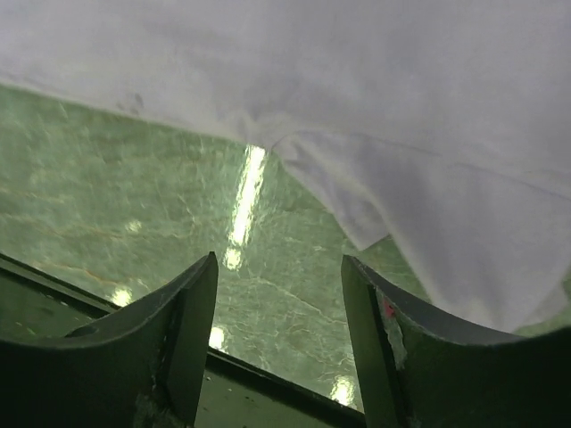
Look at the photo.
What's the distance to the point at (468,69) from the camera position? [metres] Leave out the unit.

0.195

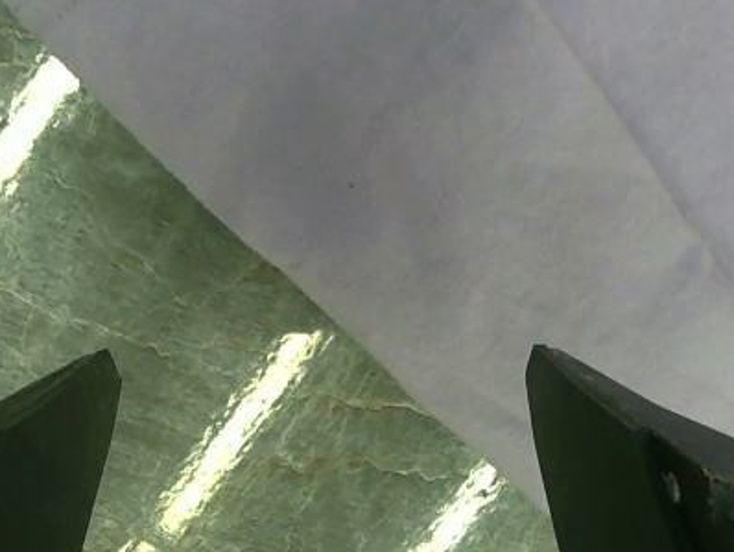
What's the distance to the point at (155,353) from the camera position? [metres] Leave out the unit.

0.192

